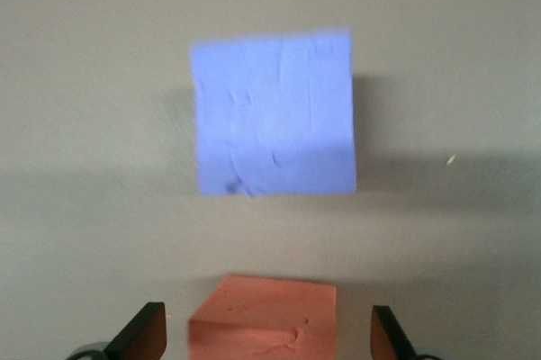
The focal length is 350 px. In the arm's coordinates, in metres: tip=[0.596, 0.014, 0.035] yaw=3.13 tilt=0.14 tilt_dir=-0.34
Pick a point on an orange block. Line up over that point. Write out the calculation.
Orange block: pixel (263, 343)
Where the gripper would land: (268, 325)
Gap right in the image ≈ 0.002 m
Gap up in the image ≈ 0.003 m
Image right, in the arm's axes = (cos(yaw), sin(yaw)) = (cos(3.13), sin(3.13)) = (-1.000, 0.012)
Image up, in the arm's axes = (-sin(yaw), cos(yaw)) = (-0.012, -1.000)
Move = gap right × image right + gap up × image up = 0.002 × (-1.000, 0.012) + 0.003 × (-0.012, -1.000) = (-0.002, -0.003) m
Goal = tip + move = (0.596, 0.014) + (-0.002, -0.003) = (0.594, 0.011) m
Distance to move = √((-0.002)² + (-0.003)²) = 0.004 m
Already lined up (within 0.02 m)? 0.004 < 0.02, so yes
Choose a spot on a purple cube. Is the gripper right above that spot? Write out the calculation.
Purple cube: pixel (275, 117)
Where the gripper would land: (268, 325)
Gap right in the image ≈ 0.010 m
Gap up in the image ≈ 0.093 m
Image right, in the arm's axes = (cos(yaw), sin(yaw)) = (cos(3.13), sin(3.13)) = (-1.000, 0.012)
Image up, in the arm's axes = (-sin(yaw), cos(yaw)) = (-0.012, -1.000)
Move = gap right × image right + gap up × image up = 0.010 × (-1.000, 0.012) + 0.093 × (-0.012, -1.000) = (-0.011, -0.093) m
Goal = tip + move = (0.596, 0.014) + (-0.011, -0.093) = (0.585, -0.079) m
Distance to move = √((-0.011)² + (-0.093)²) = 0.094 m
Lined up (within 0.02 m)? 0.094 ≥ 0.02, so no
